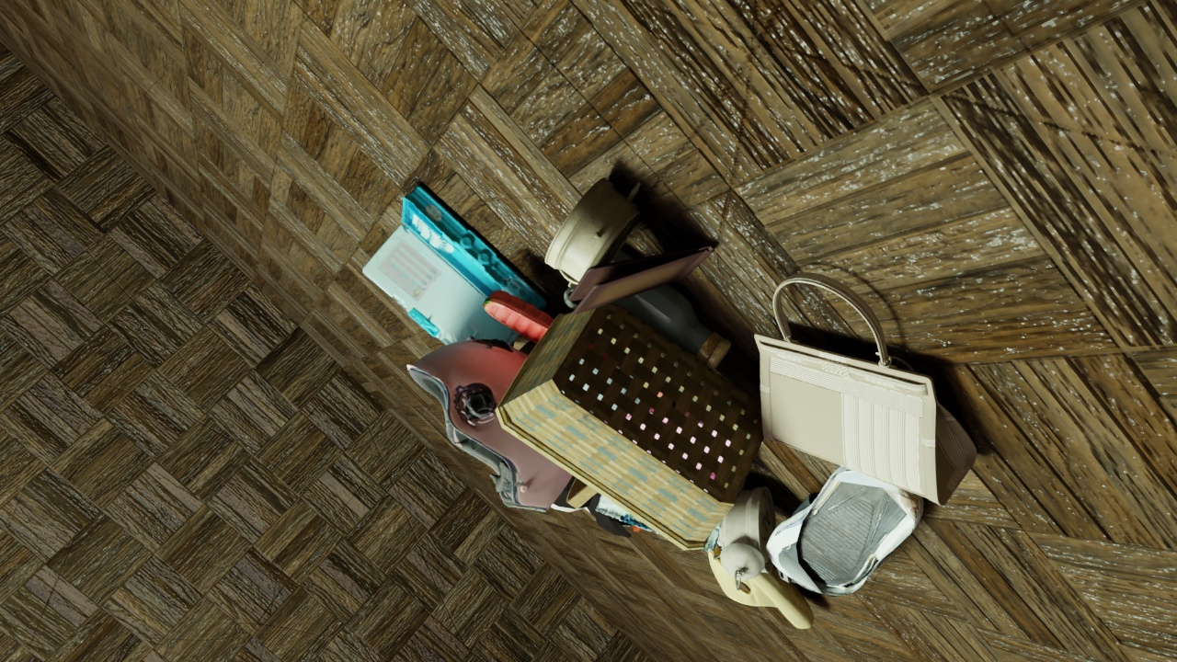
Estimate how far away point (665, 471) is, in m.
1.023
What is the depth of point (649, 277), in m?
0.738
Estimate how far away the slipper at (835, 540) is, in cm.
91.1
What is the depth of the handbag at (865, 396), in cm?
69.5
